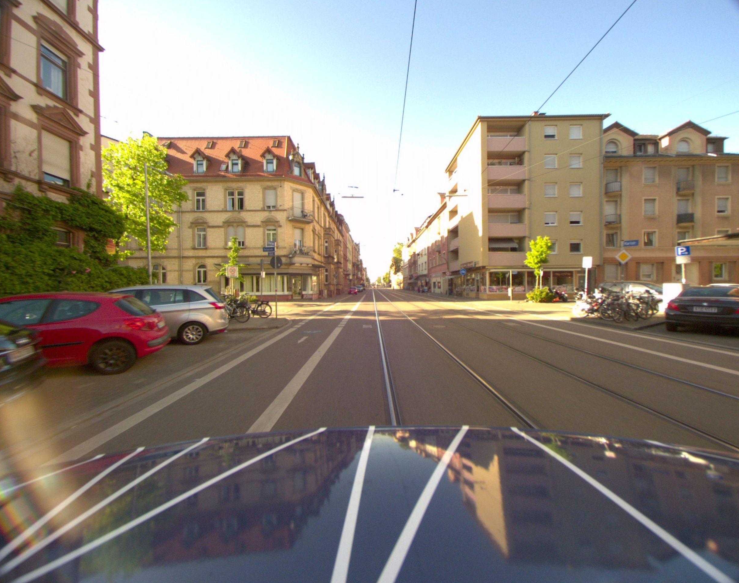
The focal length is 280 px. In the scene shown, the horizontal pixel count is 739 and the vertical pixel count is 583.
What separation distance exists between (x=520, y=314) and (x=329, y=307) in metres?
12.7

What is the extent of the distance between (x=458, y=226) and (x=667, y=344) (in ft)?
96.1

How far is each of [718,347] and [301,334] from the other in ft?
38.5

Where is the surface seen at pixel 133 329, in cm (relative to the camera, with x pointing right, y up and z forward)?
(-441, -71, 522)

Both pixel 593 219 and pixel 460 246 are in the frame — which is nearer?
pixel 593 219

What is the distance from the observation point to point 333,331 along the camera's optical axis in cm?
1022

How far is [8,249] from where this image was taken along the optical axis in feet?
27.2

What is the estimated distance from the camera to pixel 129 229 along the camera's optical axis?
1539cm

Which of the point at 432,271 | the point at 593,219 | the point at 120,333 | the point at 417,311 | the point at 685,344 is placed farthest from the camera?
the point at 432,271

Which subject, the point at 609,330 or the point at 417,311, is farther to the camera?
the point at 417,311

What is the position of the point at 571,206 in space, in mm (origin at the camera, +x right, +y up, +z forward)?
(19356, 8142, 26174)

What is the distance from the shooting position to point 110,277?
10897 millimetres

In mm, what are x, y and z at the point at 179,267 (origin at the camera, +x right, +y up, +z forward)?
(-18902, 2425, 27685)

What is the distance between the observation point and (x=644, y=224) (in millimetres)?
26890

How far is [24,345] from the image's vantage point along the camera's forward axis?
147 inches

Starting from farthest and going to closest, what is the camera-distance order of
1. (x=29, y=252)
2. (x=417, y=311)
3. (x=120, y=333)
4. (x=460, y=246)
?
(x=460, y=246)
(x=417, y=311)
(x=29, y=252)
(x=120, y=333)

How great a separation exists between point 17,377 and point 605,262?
36.6 meters

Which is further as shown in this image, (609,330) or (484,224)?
(484,224)

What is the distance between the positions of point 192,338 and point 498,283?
32.9 m

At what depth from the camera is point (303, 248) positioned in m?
27.9

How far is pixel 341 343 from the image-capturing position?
8146mm

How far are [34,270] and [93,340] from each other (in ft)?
20.8

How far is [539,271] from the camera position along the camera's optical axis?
2381 cm
